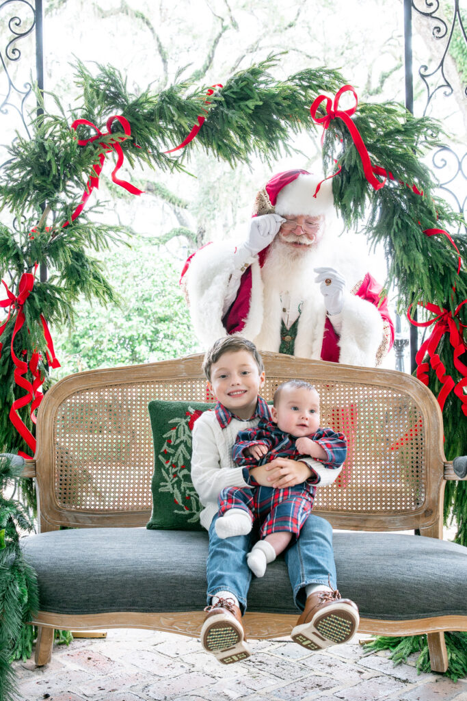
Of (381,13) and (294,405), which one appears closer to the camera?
(294,405)

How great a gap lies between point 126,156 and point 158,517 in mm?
1408

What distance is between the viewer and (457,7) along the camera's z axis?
2.56 meters

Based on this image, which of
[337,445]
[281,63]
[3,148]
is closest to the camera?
[337,445]

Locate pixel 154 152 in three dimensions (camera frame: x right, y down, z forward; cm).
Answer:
(-31, -79, 239)

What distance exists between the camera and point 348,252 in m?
2.45

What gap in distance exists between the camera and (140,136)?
2334mm

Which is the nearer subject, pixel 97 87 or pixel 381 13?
pixel 97 87

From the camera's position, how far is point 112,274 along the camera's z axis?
7.22 m

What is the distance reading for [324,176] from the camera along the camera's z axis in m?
2.30

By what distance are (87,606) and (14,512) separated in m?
0.31

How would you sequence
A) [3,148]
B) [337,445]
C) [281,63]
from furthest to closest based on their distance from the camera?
[281,63] > [3,148] > [337,445]

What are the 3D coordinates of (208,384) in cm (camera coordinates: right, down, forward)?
(-9, 13, 225)

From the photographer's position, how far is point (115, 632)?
8.05 ft

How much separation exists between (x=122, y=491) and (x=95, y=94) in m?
1.48

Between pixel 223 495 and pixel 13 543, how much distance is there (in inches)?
22.6

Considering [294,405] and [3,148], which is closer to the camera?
[294,405]

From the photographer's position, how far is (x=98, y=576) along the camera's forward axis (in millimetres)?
1554

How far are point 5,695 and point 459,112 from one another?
6.95 meters

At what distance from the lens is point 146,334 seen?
723 centimetres

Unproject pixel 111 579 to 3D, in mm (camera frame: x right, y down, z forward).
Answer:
(-315, 588, 1549)

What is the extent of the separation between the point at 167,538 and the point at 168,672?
60 centimetres

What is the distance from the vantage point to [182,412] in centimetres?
208
